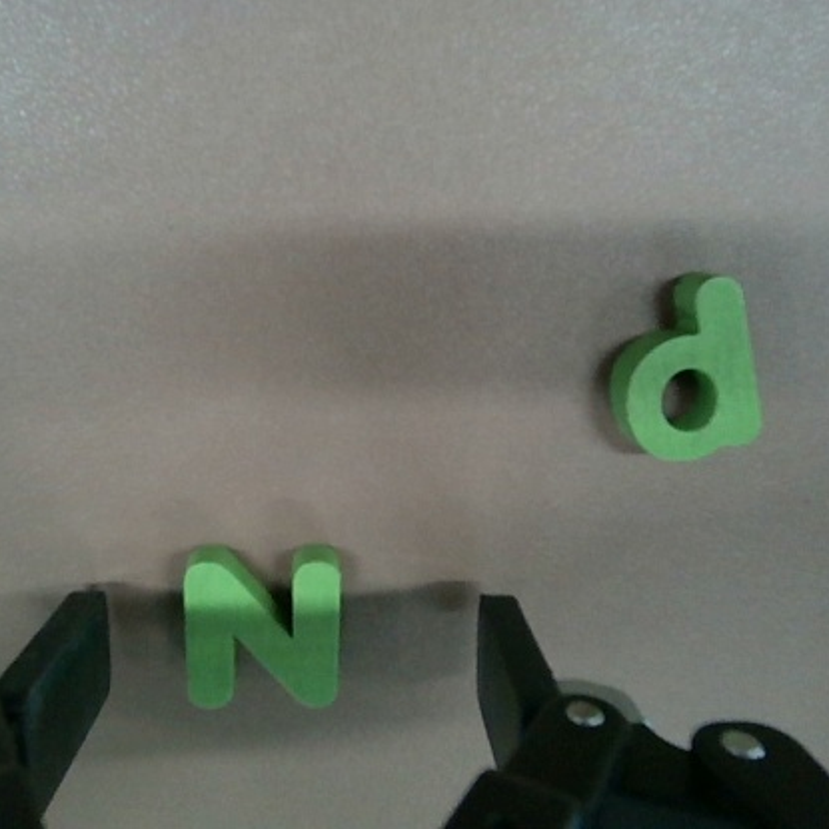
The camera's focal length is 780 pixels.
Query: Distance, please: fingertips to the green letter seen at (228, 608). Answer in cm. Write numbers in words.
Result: three centimetres
